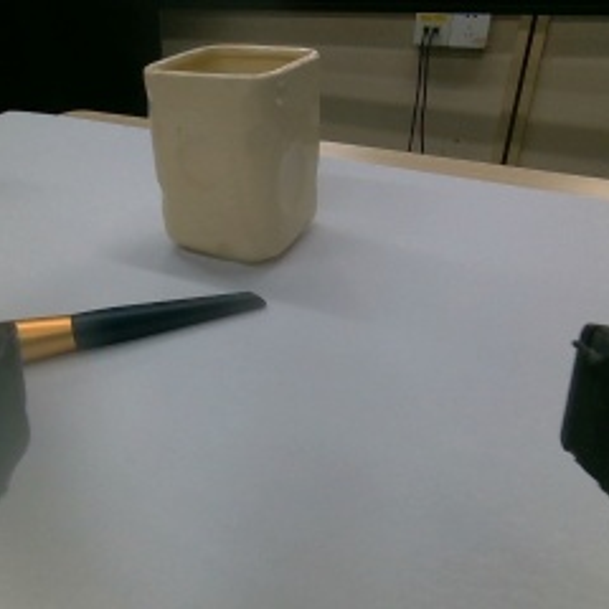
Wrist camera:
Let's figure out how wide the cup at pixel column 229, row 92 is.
9.6 cm.
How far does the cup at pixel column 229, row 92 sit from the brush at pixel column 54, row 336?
14.6 cm.
